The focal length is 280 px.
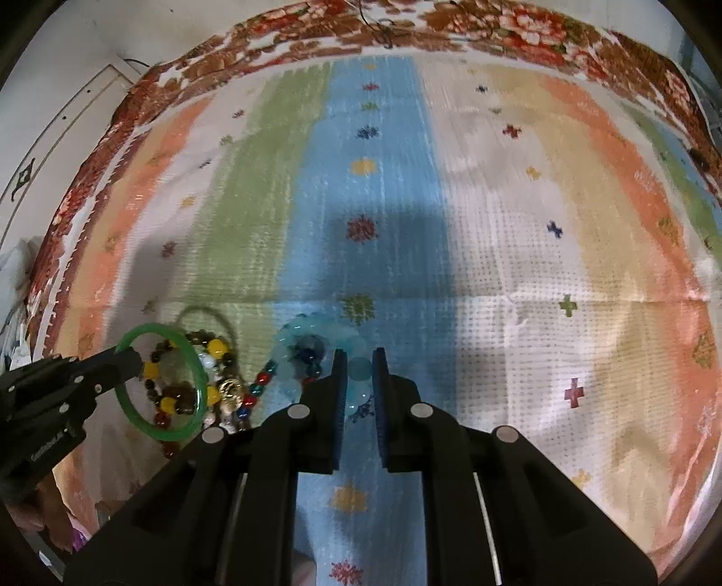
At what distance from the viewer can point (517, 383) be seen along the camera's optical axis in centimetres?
13.7

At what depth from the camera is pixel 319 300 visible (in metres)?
0.18

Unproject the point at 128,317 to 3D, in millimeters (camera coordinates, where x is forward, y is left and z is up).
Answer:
(199, 227, -25)

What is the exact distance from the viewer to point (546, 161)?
0.620 feet

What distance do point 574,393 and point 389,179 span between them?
203 millimetres

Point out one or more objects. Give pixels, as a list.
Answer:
- pale blue bead bracelet (357,368)

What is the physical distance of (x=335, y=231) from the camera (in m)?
0.19

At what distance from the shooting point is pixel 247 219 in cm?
21.5

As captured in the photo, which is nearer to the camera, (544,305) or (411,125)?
(544,305)

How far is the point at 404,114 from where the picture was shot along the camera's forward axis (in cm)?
24.1

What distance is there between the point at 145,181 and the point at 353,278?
359mm

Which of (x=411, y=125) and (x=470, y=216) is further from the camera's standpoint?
(x=411, y=125)

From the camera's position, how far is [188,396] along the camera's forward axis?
161 mm

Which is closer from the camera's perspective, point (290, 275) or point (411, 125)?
point (290, 275)

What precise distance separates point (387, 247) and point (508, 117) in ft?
0.70

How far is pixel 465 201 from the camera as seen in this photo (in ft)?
0.60

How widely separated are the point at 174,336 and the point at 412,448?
149mm

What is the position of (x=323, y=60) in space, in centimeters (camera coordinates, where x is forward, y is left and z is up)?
(33.8, 6.3, 38.6)
